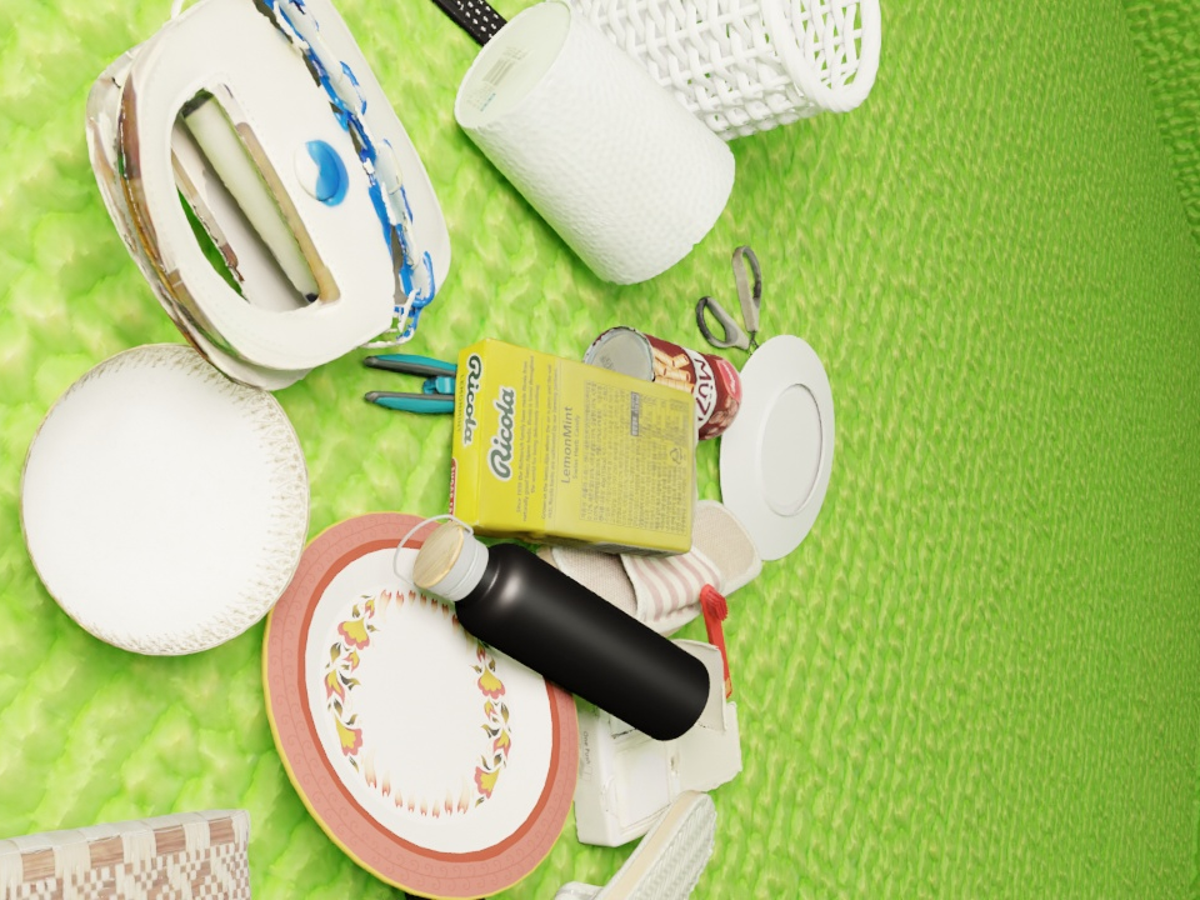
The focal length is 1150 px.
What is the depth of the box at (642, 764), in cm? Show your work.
Edge pixels: (714, 646), (582, 842)
Actual size ≈ 17.6 cm
Size in the image = √((714 − 582)² + (842 − 646)²) = 236 px
Depth = focal length × actual size ÷ size in the image = 1150 × 17.6 ÷ 236 = 85.8 cm
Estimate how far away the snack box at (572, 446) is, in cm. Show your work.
Edge pixels: (451, 442), (697, 442)
Actual size ≈ 16.2 cm
Size in the image = 697 − 451 = 246 px
Depth = focal length × actual size ÷ size in the image = 1150 × 16.2 ÷ 246 = 75.7 cm
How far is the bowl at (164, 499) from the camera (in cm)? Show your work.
Edge pixels: (164, 344), (164, 656)
Actual size ≈ 14.8 cm
Size in the image = 656 − 344 = 312 px
Depth = focal length × actual size ÷ size in the image = 1150 × 14.8 ÷ 312 = 54.6 cm
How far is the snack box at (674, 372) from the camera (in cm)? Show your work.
Edge pixels: (603, 332), (734, 420)
Actual size ≈ 12.2 cm
Size in the image = √((734 − 603)² + (420 − 332)²) = 158 px
Depth = focal length × actual size ÷ size in the image = 1150 × 12.2 ÷ 158 = 88.8 cm
